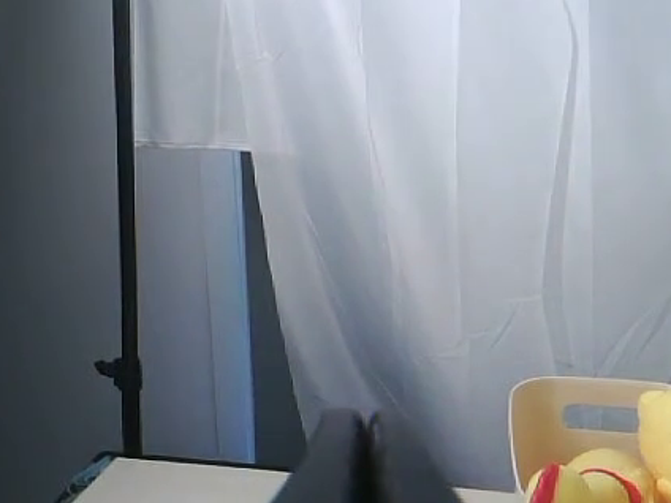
By my estimate, the point at [649, 257] is 85 centimetres from the camera.
By my estimate, the black stand pole at [122, 181] is 94 centimetres from the camera.
By my estimate, the point at [296, 271] is 107 centimetres from the camera.
